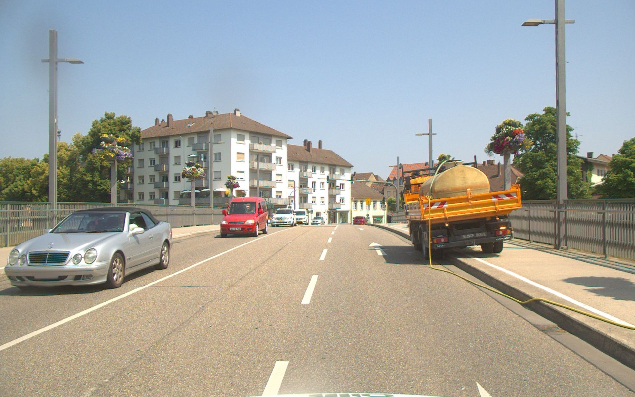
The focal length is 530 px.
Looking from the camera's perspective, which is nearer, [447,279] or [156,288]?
[156,288]

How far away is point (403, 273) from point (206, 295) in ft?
14.9

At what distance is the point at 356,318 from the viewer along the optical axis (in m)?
6.79

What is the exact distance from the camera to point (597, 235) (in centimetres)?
1270

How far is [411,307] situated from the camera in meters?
7.53

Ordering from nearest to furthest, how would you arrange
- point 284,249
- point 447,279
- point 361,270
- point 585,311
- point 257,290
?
point 585,311 < point 257,290 < point 447,279 < point 361,270 < point 284,249

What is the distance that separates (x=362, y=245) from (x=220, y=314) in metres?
11.5

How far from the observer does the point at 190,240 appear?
22.0 meters

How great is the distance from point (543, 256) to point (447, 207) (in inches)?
100.0

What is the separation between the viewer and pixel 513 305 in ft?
25.7

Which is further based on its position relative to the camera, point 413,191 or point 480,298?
point 413,191

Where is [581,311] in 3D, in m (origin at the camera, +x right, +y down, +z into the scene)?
(3.21, 1.37, 6.63)

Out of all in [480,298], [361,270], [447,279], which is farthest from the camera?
[361,270]

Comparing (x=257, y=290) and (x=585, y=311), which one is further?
(x=257, y=290)

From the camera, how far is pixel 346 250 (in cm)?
1614

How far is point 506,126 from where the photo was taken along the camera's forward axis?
748 inches

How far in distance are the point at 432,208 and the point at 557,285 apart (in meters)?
4.45

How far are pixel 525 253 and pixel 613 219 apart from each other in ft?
7.27

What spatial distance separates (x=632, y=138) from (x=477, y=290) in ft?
199

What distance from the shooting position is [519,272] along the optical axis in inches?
397

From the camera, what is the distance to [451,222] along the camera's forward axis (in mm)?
12930

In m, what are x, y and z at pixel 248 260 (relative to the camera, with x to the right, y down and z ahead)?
(-1.84, 1.55, 13.33)

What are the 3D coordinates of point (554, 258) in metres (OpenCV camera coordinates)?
(5.28, 1.37, 12.19)
